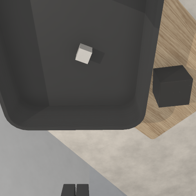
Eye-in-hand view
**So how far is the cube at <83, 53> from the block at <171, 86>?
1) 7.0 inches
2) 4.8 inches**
1)

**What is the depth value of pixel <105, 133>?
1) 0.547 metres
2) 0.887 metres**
1)

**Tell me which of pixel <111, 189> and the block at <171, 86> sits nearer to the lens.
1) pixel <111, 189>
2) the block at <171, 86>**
2)

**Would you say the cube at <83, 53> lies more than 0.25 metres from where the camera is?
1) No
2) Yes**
2)

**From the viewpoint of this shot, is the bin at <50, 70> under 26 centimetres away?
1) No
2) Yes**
1)

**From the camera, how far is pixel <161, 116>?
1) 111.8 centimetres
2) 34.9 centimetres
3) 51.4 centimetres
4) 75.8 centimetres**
3)

